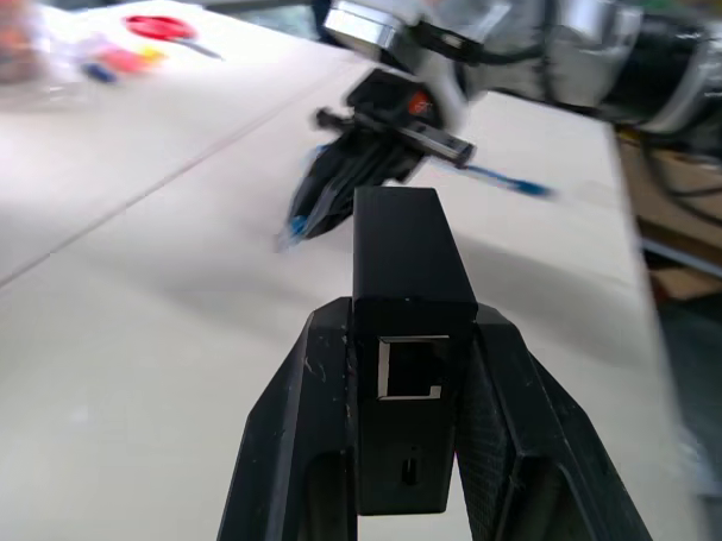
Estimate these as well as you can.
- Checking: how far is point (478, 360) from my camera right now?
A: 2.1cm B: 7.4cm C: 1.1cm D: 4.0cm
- B: 7.4cm
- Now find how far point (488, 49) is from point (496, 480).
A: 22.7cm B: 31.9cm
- A: 22.7cm
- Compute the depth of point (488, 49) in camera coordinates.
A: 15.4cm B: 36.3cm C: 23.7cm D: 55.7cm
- C: 23.7cm
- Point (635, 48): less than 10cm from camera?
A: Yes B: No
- B: No
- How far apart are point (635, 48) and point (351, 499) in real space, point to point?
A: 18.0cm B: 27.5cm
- B: 27.5cm
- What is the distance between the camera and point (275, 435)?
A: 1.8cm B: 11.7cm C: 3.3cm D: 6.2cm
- D: 6.2cm
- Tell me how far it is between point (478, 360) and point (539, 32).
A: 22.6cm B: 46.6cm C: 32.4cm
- A: 22.6cm
